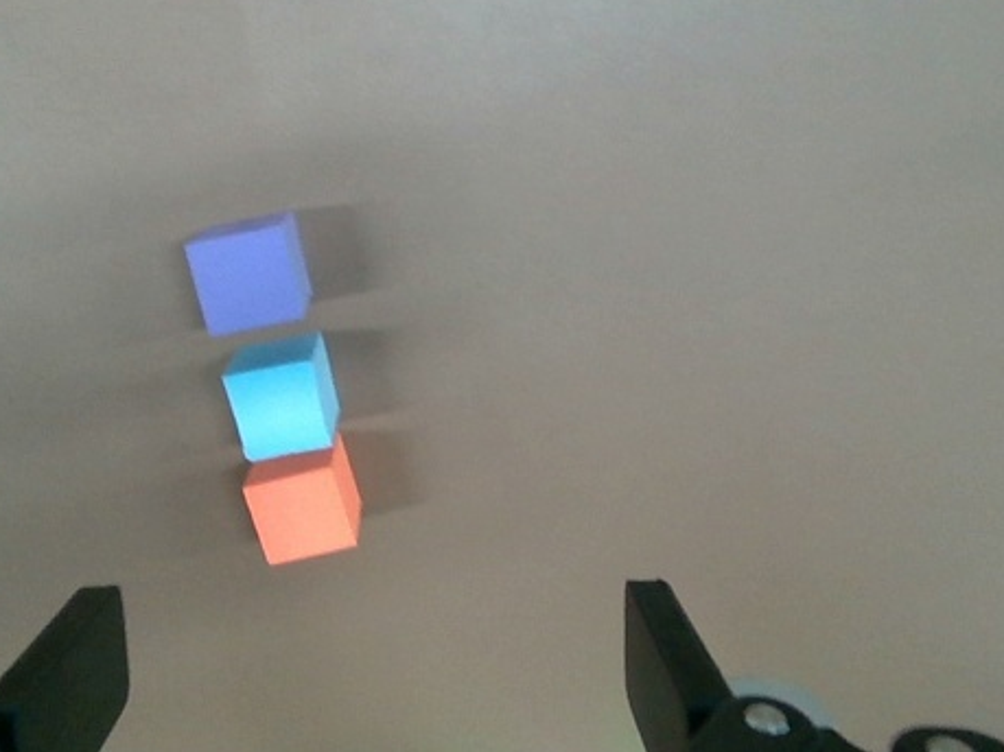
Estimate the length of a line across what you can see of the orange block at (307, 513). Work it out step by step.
Real size ≈ 6.8 cm
Edges: (289, 458), (321, 553)
Size in the image = √((321 − 289)² + (553 − 458)²) = 100 px
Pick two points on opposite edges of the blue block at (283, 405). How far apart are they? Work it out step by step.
Real size ≈ 7.8 cm
Edges: (270, 341), (294, 452)
Size in the image = √((294 − 270)² + (452 − 341)²) = 114 px
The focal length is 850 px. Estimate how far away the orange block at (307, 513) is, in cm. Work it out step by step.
Distance from the camera = focal length × real size / size in the image = 850 × 6.8 / 100 = 57.8 cm
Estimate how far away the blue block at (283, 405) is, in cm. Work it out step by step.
Distance from the camera = focal length × real size / size in the image = 850 × 7.8 / 114 = 58.2 cm
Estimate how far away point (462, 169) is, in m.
0.570
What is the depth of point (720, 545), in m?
0.652
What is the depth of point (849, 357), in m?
0.612
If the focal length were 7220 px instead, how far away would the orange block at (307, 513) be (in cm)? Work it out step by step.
Distance from the camera = focal length × real size / size in the image = 7220 × 6.8 / 100 = 491.0 cm
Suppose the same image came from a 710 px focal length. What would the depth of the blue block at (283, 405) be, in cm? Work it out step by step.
Distance from the camera = focal length × real size / size in the image = 710 × 7.8 / 114 = 48.6 cm
